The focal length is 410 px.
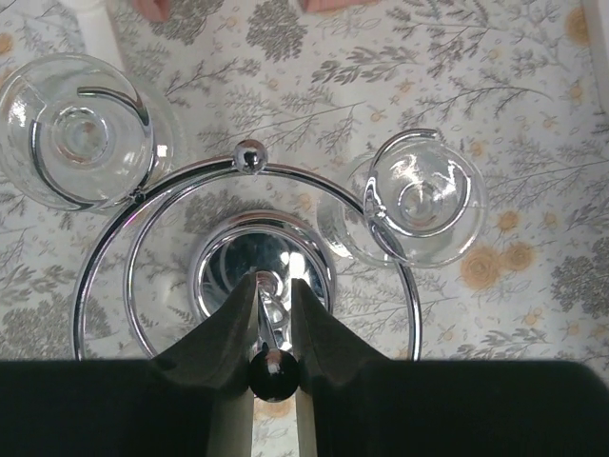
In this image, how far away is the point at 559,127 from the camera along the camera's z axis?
0.430m

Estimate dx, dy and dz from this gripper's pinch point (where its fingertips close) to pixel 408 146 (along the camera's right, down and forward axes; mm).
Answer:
(54, -55, 29)

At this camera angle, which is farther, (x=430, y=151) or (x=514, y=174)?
(x=514, y=174)

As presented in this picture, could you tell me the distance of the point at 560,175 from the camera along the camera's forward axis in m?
0.433

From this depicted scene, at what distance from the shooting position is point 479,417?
1.25 inches

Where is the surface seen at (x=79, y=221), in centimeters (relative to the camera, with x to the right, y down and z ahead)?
(-22.6, -0.7, 39.6)

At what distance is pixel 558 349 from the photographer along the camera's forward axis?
441 millimetres

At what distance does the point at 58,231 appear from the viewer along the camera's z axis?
395 mm

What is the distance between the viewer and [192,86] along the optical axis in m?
0.398

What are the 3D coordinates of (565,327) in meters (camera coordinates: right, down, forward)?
(0.275, 0.105, 0.441)

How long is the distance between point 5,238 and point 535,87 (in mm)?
557

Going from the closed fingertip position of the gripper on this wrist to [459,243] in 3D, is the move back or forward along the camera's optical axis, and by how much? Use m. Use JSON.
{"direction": "forward", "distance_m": 0.034}

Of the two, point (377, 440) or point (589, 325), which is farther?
point (589, 325)

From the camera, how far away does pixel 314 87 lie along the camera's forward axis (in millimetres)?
408

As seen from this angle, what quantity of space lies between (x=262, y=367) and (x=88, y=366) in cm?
7.7

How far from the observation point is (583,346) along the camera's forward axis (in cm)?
44.4

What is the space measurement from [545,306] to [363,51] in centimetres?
32.3

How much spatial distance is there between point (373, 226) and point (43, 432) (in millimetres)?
162

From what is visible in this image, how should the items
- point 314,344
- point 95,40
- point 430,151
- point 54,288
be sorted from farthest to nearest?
point 54,288 > point 95,40 > point 430,151 > point 314,344

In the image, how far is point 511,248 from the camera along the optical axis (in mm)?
432

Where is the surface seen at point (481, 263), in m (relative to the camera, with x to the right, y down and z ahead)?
(0.182, 0.036, 0.430)

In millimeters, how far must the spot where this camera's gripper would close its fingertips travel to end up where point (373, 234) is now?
56

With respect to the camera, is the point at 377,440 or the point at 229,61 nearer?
the point at 377,440

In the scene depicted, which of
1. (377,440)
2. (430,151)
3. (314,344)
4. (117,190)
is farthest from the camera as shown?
(430,151)

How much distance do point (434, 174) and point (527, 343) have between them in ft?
1.131

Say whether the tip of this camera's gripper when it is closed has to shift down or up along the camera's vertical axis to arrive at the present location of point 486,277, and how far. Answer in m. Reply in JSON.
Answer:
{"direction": "down", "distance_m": 0.031}

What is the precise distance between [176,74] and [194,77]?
0.018 meters
